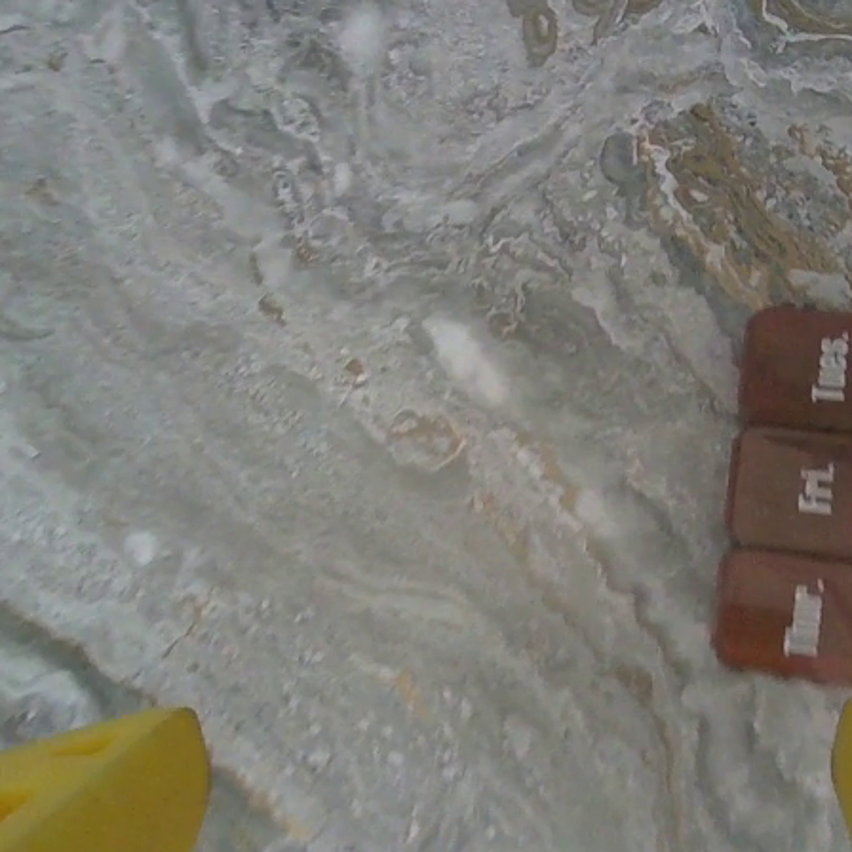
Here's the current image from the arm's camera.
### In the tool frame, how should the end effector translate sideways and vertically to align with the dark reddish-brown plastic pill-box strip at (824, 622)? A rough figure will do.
right 7 cm, down 3 cm

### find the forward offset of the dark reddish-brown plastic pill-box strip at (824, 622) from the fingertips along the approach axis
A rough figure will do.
6 cm

